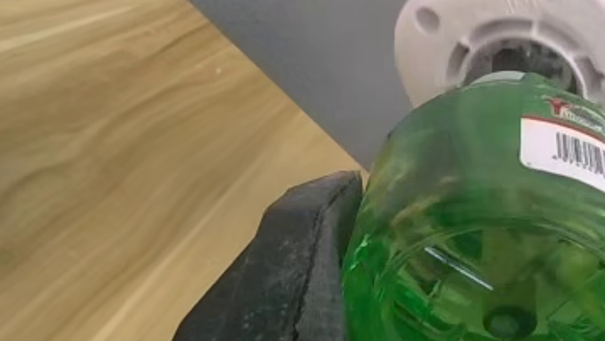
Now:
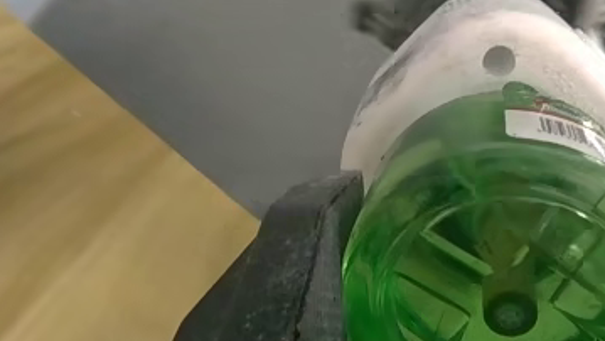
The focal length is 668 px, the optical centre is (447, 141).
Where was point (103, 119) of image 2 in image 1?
[241, 76]
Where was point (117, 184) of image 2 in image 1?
[252, 136]
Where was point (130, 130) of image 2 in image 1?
[264, 88]
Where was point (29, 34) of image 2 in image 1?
out of view
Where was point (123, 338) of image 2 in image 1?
hidden
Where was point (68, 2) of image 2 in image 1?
out of view
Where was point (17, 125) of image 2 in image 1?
[171, 78]
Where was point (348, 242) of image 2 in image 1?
on the gripper
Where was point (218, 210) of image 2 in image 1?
[339, 166]
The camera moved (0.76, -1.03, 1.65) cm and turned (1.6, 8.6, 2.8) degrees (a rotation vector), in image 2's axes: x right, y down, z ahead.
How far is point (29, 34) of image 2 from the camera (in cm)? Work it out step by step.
In image 1: out of view, so can't triangulate
Depth ≈ 46.9 cm
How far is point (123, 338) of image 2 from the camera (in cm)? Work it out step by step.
In image 1: hidden, so can't triangulate
Depth ≈ 35.1 cm
